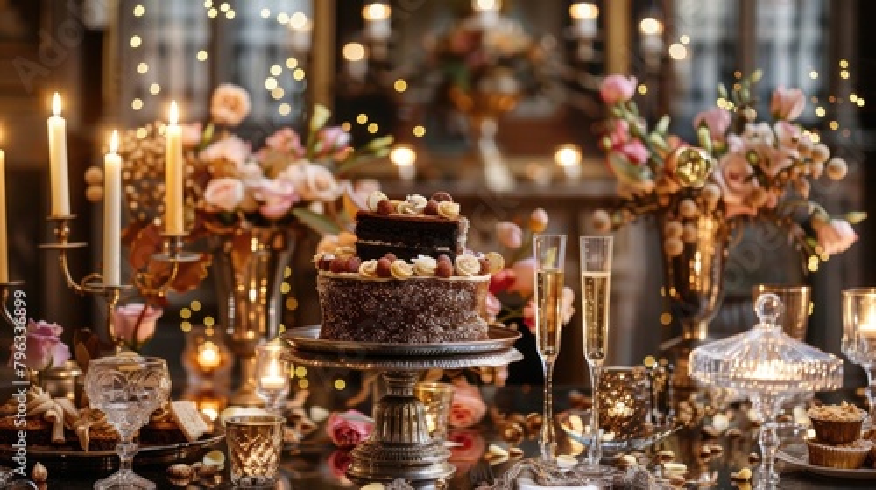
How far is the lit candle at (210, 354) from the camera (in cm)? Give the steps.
Opposite edges: (208, 340), (208, 372)
Physical size ≈ 5.5 cm
Size in pixels = 372 - 340 = 32 px
Focal length ≈ 1430 px
Distance from the camera = focal length * physical size / size in pixels = 1430 * 5.5 / 32 = 245.8 cm
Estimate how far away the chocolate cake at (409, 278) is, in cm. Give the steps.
Opposite edges: (315, 264), (502, 264)
Physical size ≈ 25.5 cm
Size in pixels = 502 - 315 = 187 px
Distance from the camera = focal length * physical size / size in pixels = 1430 * 25.5 / 187 = 195.0 cm
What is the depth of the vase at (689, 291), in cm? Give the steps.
Opposite edges: (696, 219), (691, 386)
Physical size ≈ 29.3 cm
Size in pixels = sqrt((696 - 691)^2 + (386 - 219)^2) = 167 px
Distance from the camera = focal length * physical size / size in pixels = 1430 * 29.3 / 167 = 250.9 cm
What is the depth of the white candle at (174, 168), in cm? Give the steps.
Opposite edges: (174, 101), (174, 236)
Physical size ≈ 20.8 cm
Size in pixels = 236 - 101 = 135 px
Distance from the camera = focal length * physical size / size in pixels = 1430 * 20.8 / 135 = 220.3 cm
